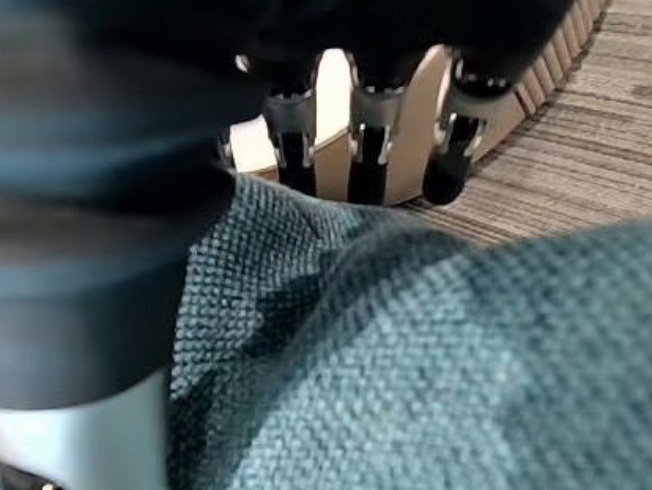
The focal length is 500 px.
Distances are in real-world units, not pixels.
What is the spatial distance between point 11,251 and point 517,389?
0.177ft

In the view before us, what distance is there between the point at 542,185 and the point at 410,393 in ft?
2.087

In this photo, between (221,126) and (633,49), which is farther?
(633,49)

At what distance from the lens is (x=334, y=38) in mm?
79

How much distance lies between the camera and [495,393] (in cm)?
5.5

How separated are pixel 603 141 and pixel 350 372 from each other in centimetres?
64.6

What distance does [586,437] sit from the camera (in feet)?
0.167

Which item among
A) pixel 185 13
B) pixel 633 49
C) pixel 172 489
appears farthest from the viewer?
pixel 633 49

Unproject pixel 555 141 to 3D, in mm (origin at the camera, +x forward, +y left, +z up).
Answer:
(640, -264, 117)

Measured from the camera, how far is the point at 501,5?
0.266 ft

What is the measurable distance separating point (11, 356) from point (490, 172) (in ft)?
2.198

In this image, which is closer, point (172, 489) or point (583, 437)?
point (583, 437)

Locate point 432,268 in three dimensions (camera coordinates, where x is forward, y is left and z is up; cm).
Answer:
(6.8, -1.4, -0.3)

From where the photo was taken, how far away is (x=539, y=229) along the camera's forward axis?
0.638m

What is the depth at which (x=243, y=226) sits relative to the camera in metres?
0.113

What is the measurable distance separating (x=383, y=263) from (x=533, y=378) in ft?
0.088

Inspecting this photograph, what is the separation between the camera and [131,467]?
63 mm

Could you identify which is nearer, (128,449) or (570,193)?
(128,449)

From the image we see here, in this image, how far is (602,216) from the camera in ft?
2.004

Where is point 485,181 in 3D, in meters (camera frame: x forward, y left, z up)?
(0.671, -0.198, 0.075)

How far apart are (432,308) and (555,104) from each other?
2.145 feet

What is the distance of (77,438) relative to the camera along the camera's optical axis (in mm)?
58

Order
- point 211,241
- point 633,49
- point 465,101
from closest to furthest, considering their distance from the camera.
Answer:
point 211,241 → point 465,101 → point 633,49
